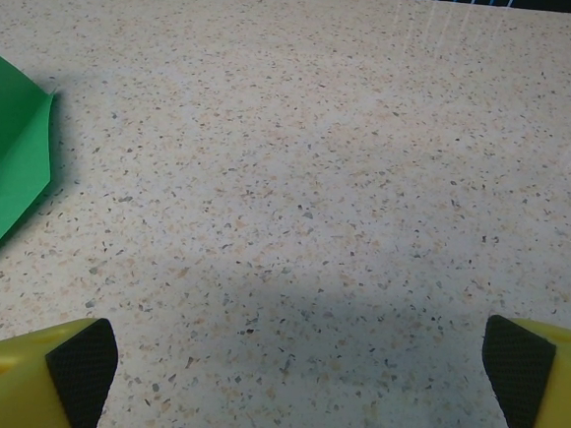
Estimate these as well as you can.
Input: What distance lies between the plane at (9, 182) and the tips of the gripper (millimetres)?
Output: 203 millimetres.
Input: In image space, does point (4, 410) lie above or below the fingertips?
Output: Below.
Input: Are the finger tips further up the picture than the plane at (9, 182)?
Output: No.
